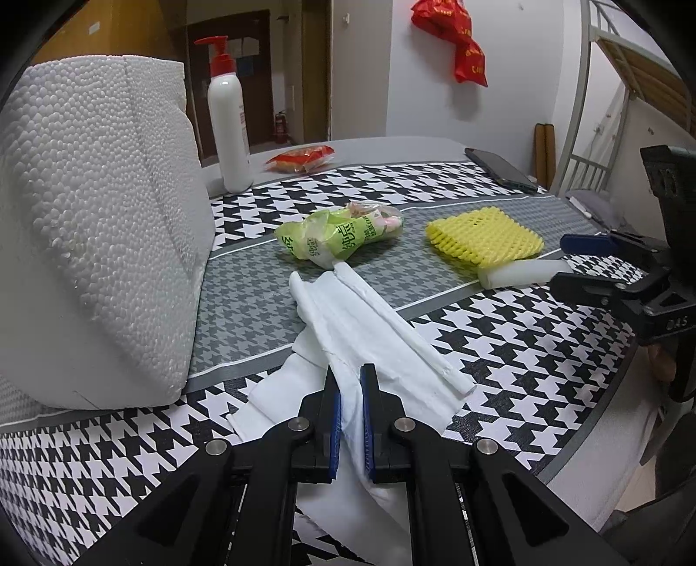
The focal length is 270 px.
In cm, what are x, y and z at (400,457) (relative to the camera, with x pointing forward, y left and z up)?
(6.6, -1.4, -4.4)

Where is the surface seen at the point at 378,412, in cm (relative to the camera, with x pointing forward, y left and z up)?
(8.4, -0.9, -3.7)

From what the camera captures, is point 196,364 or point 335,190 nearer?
point 196,364

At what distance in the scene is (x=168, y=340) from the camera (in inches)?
4.15

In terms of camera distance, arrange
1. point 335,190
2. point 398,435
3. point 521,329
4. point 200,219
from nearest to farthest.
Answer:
1. point 398,435
2. point 521,329
3. point 200,219
4. point 335,190

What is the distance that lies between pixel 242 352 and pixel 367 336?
7.0cm

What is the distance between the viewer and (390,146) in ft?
1.320

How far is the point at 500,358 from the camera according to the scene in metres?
0.136

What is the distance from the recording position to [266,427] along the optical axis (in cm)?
11.1

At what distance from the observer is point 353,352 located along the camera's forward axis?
13.1 cm

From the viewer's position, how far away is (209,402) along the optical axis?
11.8 centimetres

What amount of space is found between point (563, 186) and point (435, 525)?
167.8 cm

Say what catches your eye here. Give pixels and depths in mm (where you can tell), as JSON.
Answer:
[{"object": "white polystyrene block", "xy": [95, 217]}, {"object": "yellow foam net", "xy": [483, 235]}, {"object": "red packet", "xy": [300, 157], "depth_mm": 297}, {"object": "phone", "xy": [500, 170], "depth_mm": 339}, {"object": "folded white cloth", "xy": [370, 330], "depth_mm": 143}, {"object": "green snack bag", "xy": [339, 237], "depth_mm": 164}]

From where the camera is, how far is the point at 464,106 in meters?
1.118

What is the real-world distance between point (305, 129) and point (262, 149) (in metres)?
0.873

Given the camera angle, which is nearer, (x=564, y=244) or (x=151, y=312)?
(x=151, y=312)

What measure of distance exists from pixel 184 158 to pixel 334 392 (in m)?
0.176

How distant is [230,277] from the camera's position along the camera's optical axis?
0.179 m
